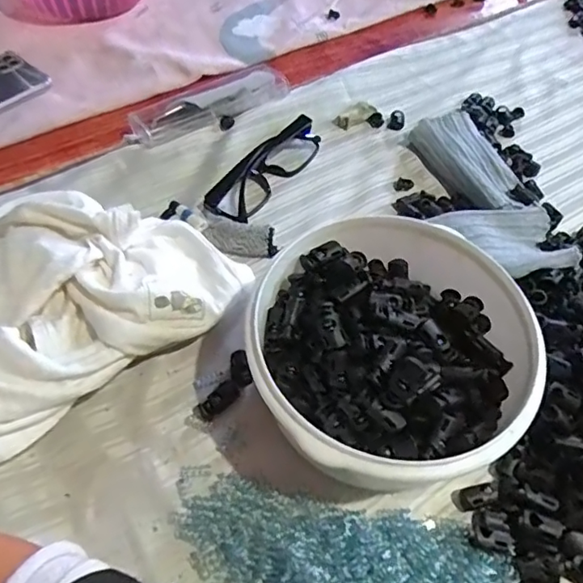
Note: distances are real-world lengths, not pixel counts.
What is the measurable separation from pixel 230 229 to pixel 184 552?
22.4 centimetres

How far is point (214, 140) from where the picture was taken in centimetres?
49.4

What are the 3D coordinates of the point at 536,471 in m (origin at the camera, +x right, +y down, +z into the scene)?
(0.139, 0.101, 0.310)

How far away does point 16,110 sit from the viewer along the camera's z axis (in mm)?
555

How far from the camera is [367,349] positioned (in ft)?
0.977

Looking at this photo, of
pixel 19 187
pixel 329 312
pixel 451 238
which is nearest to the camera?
pixel 329 312

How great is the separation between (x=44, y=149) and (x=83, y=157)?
5.2 centimetres

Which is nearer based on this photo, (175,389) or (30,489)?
(30,489)

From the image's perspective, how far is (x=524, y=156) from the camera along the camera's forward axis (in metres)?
0.489

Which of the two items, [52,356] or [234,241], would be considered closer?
[52,356]

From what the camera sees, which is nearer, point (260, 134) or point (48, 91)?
point (260, 134)

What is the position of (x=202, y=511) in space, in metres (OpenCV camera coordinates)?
(-0.050, 0.122, 0.312)

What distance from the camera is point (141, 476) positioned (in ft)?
1.060

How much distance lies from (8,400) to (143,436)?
0.080m

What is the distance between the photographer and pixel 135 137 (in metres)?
0.493

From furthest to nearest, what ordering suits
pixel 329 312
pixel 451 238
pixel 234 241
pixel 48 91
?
pixel 48 91 > pixel 234 241 > pixel 451 238 > pixel 329 312

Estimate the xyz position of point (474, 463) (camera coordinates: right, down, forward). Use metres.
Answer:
(0.088, 0.082, 0.263)

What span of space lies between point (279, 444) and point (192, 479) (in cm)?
5.5

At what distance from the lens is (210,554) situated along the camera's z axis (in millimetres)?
302

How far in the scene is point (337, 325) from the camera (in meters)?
0.308

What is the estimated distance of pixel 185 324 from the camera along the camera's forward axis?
13.76 inches

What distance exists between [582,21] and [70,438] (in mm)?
735

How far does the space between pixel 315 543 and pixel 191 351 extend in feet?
0.483
